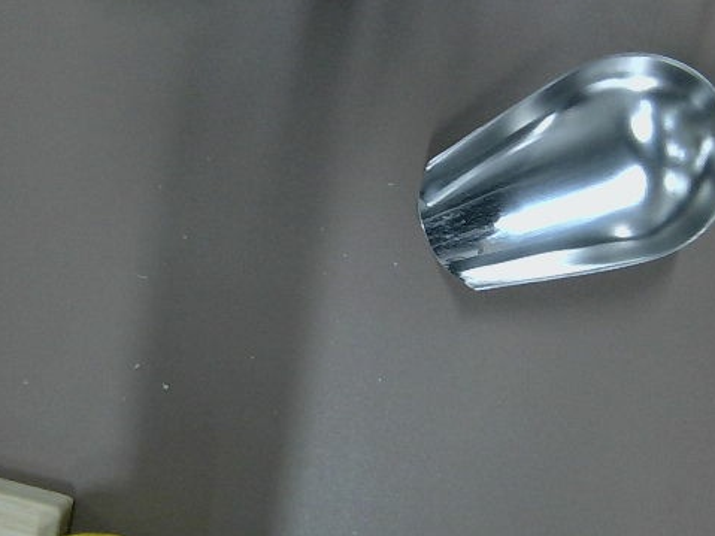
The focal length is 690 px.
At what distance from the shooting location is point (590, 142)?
1.100 ft

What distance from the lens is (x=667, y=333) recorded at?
1.203 ft

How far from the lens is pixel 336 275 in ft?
1.226

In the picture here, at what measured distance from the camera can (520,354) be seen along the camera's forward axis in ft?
1.217

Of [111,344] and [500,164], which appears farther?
[111,344]

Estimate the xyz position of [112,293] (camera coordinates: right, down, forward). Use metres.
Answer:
(-0.135, 0.014, 0.381)

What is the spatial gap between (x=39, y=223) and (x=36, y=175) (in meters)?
0.026

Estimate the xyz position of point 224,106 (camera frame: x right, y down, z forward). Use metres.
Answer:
(-0.071, -0.087, 0.371)

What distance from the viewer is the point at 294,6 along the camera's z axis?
1.202 ft

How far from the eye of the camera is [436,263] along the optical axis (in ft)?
1.214

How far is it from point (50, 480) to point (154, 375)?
86mm

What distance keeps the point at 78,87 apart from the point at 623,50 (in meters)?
0.290

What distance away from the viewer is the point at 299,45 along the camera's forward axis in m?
0.368

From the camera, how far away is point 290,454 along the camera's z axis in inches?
14.99

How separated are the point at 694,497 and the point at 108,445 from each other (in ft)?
1.058

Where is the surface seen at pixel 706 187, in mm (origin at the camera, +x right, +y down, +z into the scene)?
(162, -38, 322)

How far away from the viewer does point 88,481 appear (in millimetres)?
387

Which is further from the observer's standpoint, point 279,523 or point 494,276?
point 279,523

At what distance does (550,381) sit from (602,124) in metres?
0.136

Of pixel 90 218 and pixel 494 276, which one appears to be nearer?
pixel 494 276

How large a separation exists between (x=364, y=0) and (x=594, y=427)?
0.258 metres
